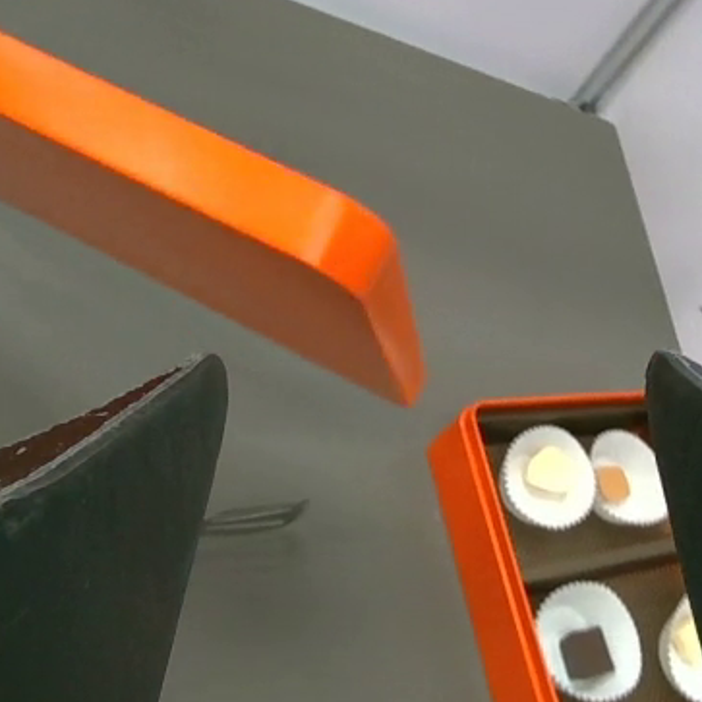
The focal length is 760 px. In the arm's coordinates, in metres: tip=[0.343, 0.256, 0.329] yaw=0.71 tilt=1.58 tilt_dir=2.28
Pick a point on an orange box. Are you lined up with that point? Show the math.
Orange box: at (513, 563)
Where the gripper would land, going straight down: (116, 689)
Offset right in the picture: about 0.185 m
Offset up in the picture: about 0.071 m
Picture right, in the arm's axes = (cos(yaw), sin(yaw)) = (cos(0.71), sin(0.71)) = (0.758, 0.652)
Picture up, in the arm's axes = (-sin(yaw), cos(yaw)) = (-0.652, 0.758)
Move = offset right * picture right + offset up * picture up = 0.185 * (0.758, 0.652) + 0.071 * (-0.652, 0.758) = (0.094, 0.174) m
New position = tip + move = (0.343, 0.256) + (0.094, 0.174) = (0.437, 0.430) m
Length of the move = sqrt(0.094^2 + 0.174^2) = 0.198 m
Lined up (within 0.02 m)? 0.198 >= 0.02, so no
